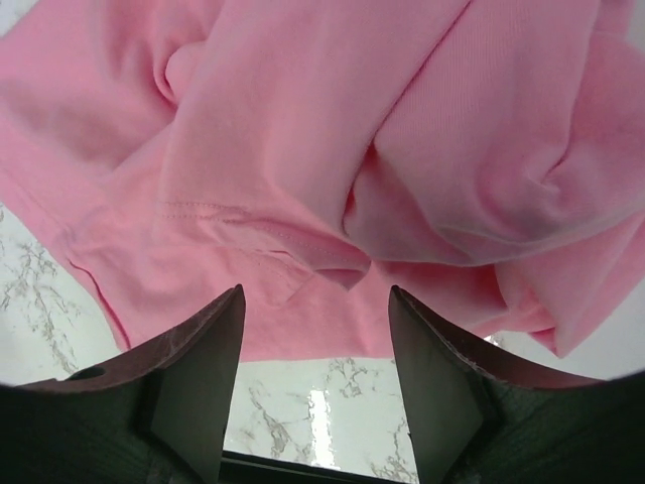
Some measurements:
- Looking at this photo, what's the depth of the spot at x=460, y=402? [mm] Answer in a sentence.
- That's 74 millimetres.
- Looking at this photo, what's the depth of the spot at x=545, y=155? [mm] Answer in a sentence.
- That's 117 millimetres.
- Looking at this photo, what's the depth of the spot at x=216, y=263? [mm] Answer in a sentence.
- That's 221 millimetres.
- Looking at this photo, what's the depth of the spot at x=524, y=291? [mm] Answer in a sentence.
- That's 161 millimetres.
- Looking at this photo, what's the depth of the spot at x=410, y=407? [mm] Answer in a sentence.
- That's 115 millimetres.
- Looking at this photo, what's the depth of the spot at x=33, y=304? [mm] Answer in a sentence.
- That's 275 millimetres.
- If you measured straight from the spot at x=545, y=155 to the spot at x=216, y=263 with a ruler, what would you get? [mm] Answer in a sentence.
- It comes to 168 millimetres.
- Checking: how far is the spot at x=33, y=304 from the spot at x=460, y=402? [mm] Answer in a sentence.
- It comes to 305 millimetres.
